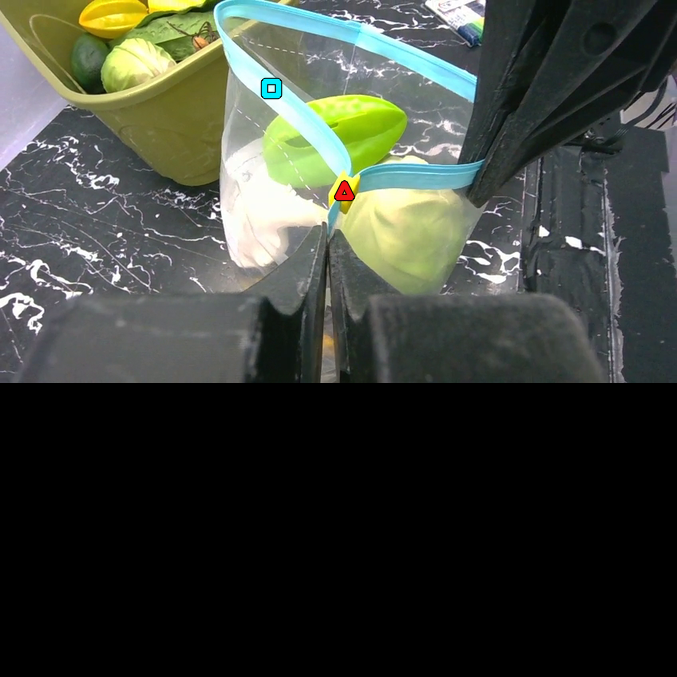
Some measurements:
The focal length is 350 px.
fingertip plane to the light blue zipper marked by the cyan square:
2 in
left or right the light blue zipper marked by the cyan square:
left
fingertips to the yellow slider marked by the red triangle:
1 in
